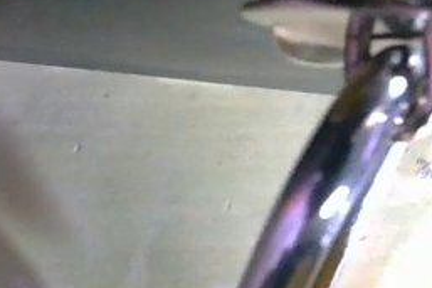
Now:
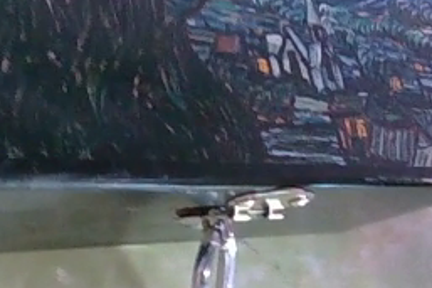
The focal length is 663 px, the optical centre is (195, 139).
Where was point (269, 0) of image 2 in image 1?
out of view
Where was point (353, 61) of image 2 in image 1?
out of view
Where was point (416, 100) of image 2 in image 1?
out of view
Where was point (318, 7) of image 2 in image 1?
out of view
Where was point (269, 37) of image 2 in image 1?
out of view
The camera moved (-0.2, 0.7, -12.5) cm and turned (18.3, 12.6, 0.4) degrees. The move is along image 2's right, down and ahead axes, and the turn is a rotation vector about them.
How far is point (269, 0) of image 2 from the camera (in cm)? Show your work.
Match in image 1: out of view, so can't triangulate
Depth ≈ 15.7 cm
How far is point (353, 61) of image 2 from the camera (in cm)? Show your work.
Match in image 1: out of view, so can't triangulate
Depth ≈ 16.9 cm
